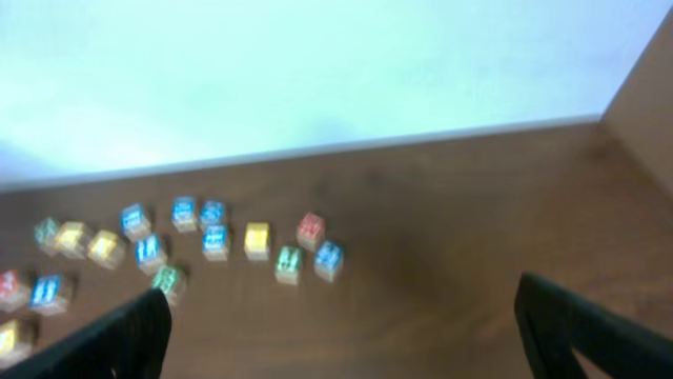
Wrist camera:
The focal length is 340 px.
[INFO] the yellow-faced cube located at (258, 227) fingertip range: 16 inches
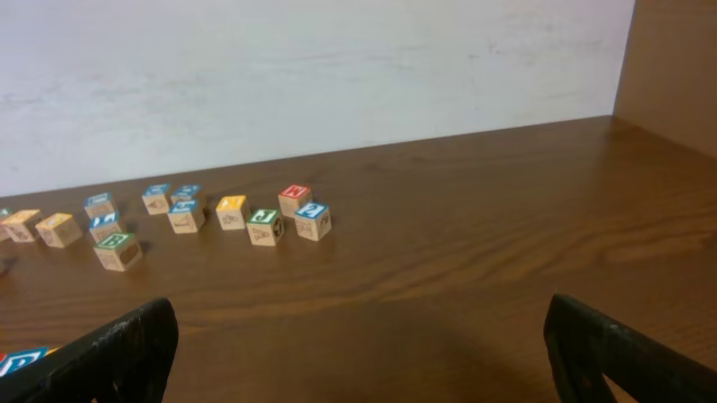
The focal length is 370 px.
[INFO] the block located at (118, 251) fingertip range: 15 inches
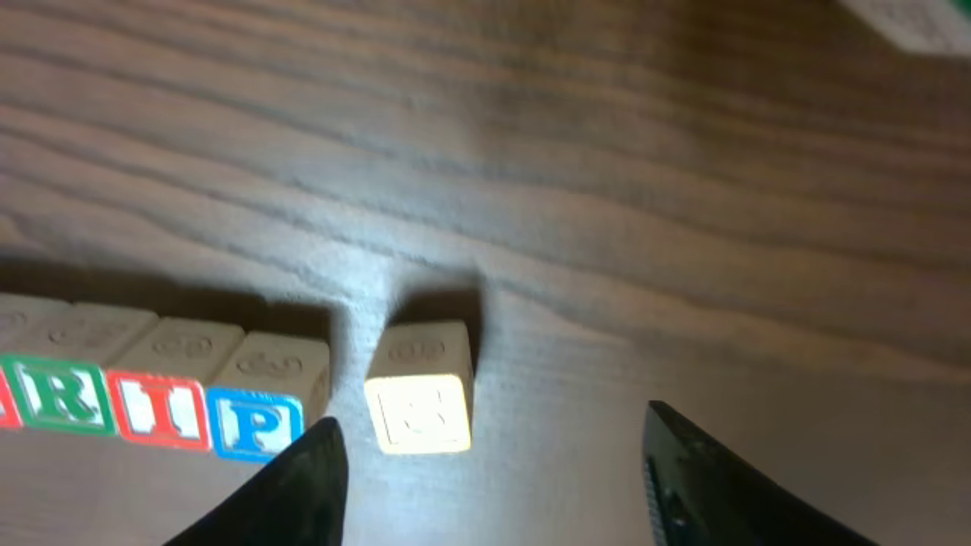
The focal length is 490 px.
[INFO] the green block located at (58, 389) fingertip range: 6 inches
